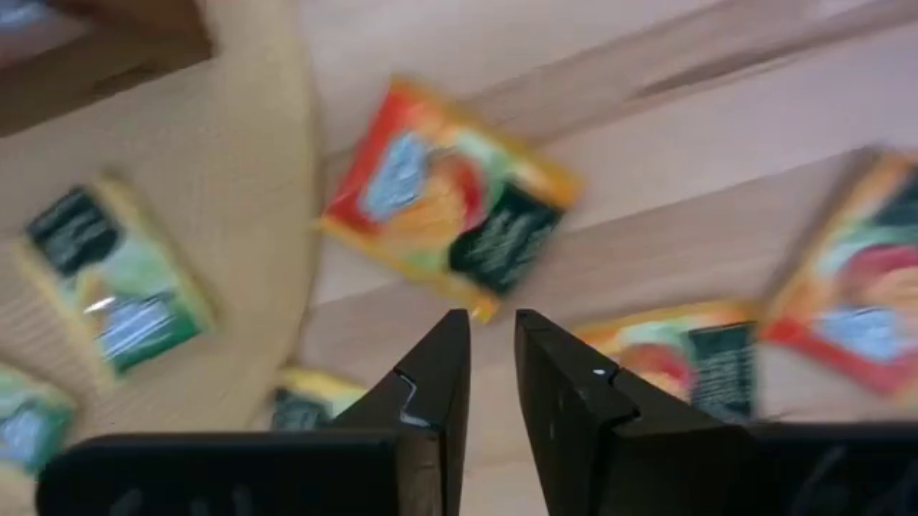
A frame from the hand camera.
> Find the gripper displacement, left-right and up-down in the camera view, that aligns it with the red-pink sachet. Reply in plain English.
14 millimeters left and 14 millimeters up in the gripper's own frame.
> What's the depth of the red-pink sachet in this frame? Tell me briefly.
Estimated at 169 millimeters.
